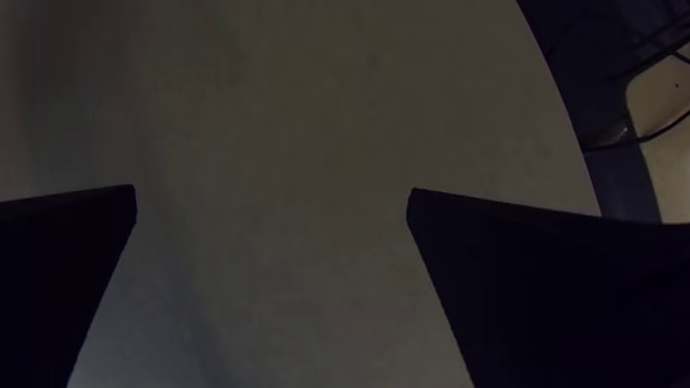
**Question:** How far apart, point to point, are the spot at pixel <338, 283> and the spot at pixel <343, 335>, in cm? Round it. Number only.
**Answer:** 4

**Question:** What's the spatial distance between the spot at pixel <165, 175> and the spot at pixel <278, 103>, in cm? Round it. Number only.
**Answer:** 9

**Question:** What's the z-distance of the spot at pixel <274, 147> from the camera, in cm? Round it. Number only.
**Answer:** 29

**Question:** How far is the spot at pixel <338, 283> from where the picture was taken, in cm? Round it. Number only.
**Answer:** 29

**Question:** From the camera, how far is the spot at pixel <431, 103>, in cm? Round it. Number only.
**Answer:** 30

**Question:** How far does the spot at pixel <278, 103> lie from the point of view of this shot, in cm? Round it. Number only.
**Answer:** 29

**Question:** Looking at this photo, what's the depth of the spot at pixel <165, 175>, in cm? Round it. Number only.
**Answer:** 28

**Question:** how far away is the spot at pixel <509, 57> from the spot at pixel <431, 103>
In cm, please. Round it. Number only.
**Answer:** 8

